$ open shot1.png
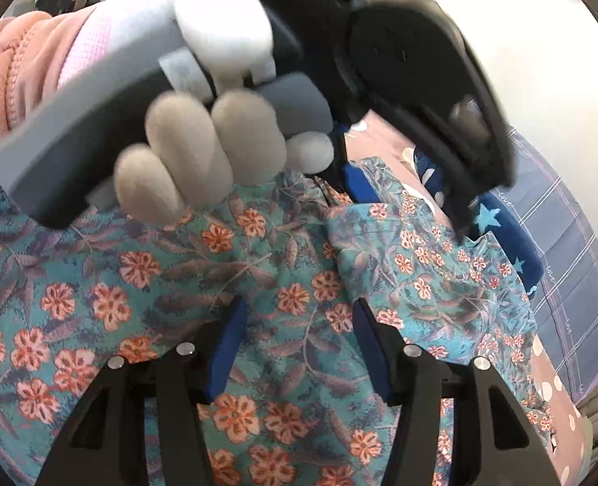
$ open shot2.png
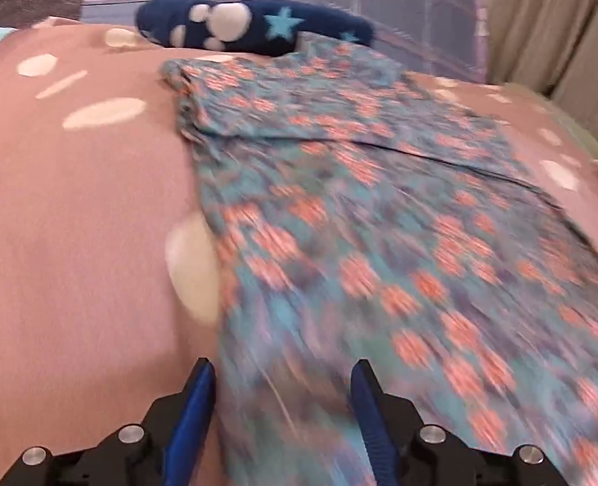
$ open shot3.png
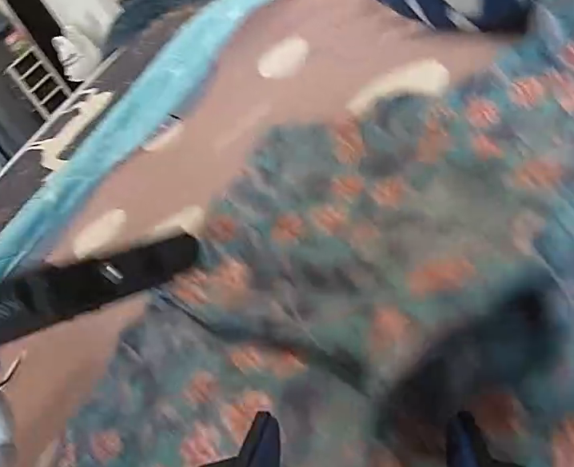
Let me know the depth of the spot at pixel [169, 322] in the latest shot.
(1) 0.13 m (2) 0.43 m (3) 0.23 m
(3)
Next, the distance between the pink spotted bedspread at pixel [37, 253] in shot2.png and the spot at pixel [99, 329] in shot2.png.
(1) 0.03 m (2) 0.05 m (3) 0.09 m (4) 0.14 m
(2)
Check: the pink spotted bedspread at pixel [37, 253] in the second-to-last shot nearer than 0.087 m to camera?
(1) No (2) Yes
(1)
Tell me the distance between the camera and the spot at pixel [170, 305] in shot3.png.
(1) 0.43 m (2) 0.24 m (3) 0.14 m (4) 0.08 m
(2)
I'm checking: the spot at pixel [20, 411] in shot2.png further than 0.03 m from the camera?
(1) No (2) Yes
(2)
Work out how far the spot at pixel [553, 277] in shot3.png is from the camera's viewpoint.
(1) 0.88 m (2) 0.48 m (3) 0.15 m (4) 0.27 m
(3)
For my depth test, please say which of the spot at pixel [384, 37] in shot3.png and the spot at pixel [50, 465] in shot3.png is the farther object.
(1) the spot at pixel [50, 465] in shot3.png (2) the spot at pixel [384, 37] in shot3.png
(2)
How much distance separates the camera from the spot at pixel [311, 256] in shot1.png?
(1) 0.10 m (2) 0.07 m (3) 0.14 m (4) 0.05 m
(3)
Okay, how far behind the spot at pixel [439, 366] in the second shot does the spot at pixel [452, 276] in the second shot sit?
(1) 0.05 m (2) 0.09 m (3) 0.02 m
(1)
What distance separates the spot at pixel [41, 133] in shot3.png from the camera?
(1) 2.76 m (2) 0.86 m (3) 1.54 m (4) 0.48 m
(2)
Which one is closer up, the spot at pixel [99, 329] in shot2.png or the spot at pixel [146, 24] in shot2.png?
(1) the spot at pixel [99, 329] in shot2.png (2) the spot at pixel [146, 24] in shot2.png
(1)
